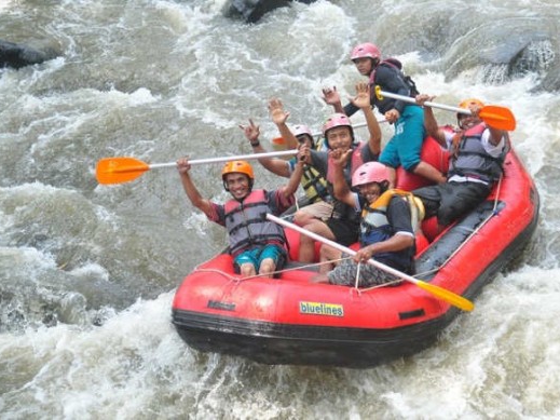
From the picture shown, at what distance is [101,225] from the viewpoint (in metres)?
6.72

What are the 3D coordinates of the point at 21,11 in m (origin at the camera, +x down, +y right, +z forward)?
(-3.46, -4.51, 12.31)

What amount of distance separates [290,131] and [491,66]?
143 inches

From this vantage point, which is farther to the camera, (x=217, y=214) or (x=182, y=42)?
(x=182, y=42)

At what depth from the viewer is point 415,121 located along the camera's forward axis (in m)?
5.57

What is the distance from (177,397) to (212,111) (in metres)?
4.79

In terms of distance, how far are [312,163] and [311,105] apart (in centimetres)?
367

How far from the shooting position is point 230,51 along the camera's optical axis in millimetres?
10472

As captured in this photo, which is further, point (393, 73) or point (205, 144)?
point (205, 144)

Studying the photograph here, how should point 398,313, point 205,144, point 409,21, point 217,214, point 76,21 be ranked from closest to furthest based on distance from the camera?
point 398,313, point 217,214, point 205,144, point 409,21, point 76,21

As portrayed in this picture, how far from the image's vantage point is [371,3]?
11095 millimetres

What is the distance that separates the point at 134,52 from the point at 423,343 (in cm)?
761

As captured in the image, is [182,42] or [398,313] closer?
[398,313]

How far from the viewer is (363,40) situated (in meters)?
10.1

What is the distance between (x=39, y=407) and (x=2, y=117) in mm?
5257

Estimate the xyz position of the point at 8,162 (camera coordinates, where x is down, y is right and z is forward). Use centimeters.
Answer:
(-53, -306, 797)

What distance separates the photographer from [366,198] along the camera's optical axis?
4610 mm

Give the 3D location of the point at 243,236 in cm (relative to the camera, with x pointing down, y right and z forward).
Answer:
(19, -26, 500)

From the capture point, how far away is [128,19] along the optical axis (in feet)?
39.5

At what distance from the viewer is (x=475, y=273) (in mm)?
4795

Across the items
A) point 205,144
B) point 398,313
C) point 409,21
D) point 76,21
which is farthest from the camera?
point 76,21

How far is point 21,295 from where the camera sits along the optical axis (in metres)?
5.56

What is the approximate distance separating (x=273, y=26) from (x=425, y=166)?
6.20 meters
